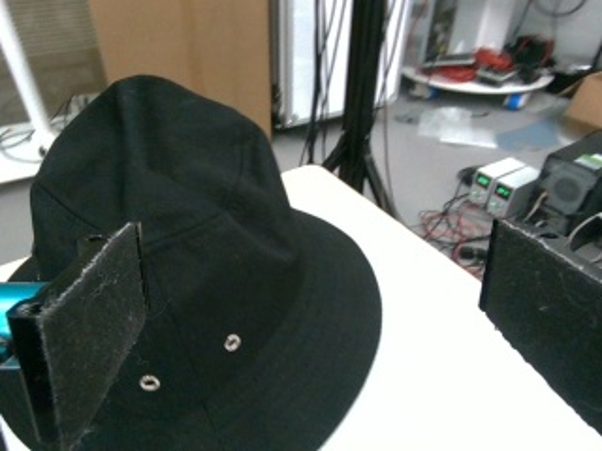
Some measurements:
> Between the hat at [183, 205] and the spot at [29, 108], how far is it?
[a] 61.4 cm
[b] 115.1 cm
[c] 32.8 cm
[d] 215.7 cm
[d]
> Between the spot at [204, 79] and the spot at [32, 147], how far is it?
[a] 95.0 cm
[b] 38.2 cm
[c] 149.9 cm
[d] 60.2 cm
[a]
> Between the spot at [256, 51] and the spot at [142, 91], how far is it?
[a] 47.6 cm
[b] 187.5 cm
[c] 94.5 cm
[b]
> Between the spot at [47, 235] and the spot at [243, 245], how far is it?
[a] 10.6 cm
[b] 21.3 cm
[a]
